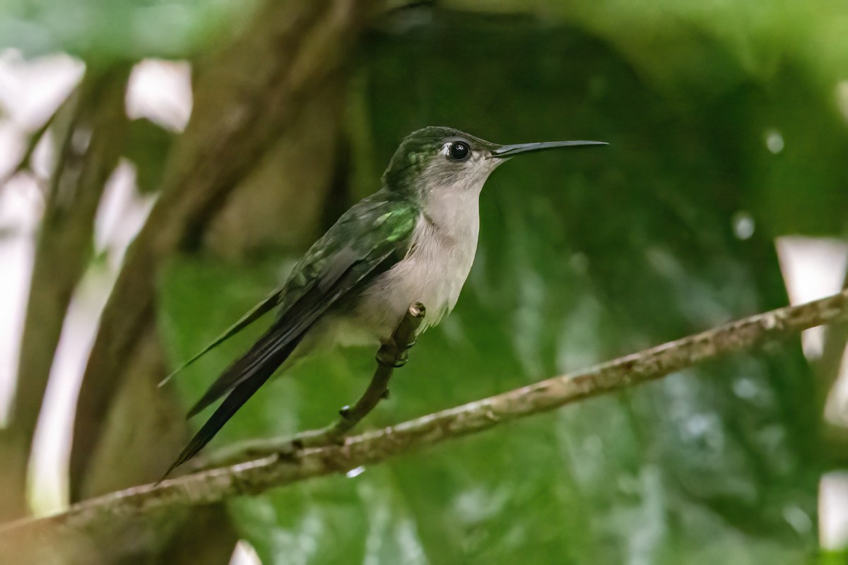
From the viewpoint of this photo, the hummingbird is 28.7 centimeters away.
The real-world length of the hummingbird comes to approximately 12.3 centimeters.
